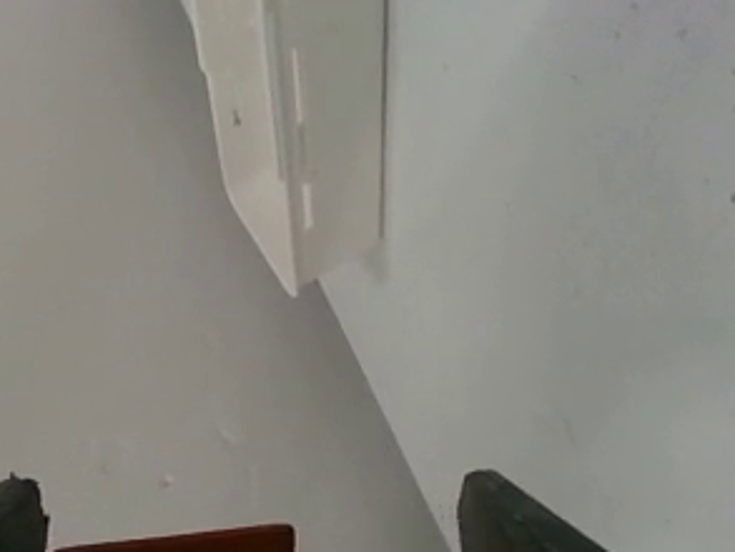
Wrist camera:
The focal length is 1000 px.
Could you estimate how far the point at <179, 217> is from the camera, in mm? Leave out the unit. 830
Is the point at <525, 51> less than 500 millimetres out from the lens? yes
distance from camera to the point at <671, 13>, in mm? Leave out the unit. 287
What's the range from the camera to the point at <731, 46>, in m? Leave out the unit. 0.271
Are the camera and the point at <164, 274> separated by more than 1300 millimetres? no
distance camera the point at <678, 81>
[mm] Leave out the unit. 295
